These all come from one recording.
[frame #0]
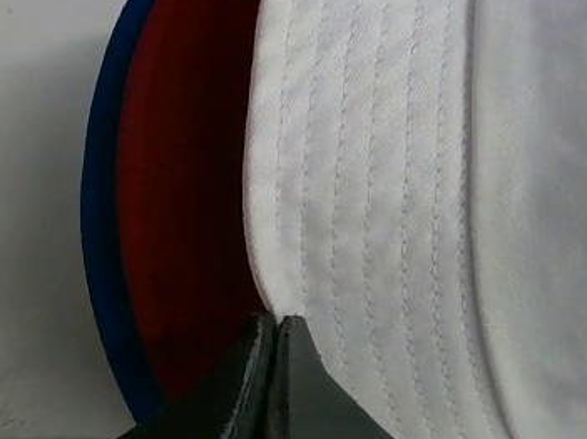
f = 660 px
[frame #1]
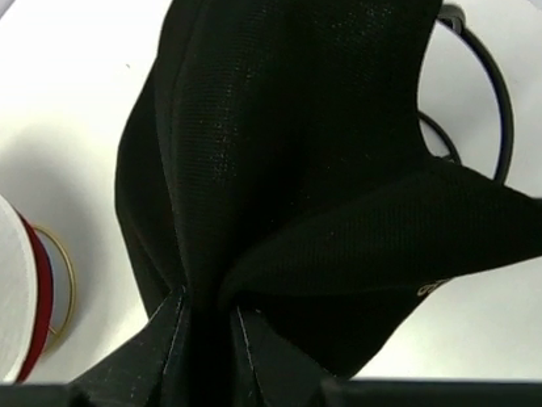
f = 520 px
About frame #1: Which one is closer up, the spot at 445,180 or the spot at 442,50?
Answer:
That's the spot at 445,180.
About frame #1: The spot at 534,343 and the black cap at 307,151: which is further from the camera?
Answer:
The spot at 534,343 is deeper.
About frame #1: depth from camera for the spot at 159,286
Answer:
About 142 mm from the camera.
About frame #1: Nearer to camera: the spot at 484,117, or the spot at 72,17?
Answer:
Looks like the spot at 484,117.
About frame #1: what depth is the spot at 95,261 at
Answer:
The camera is 485 mm from the spot at 95,261.
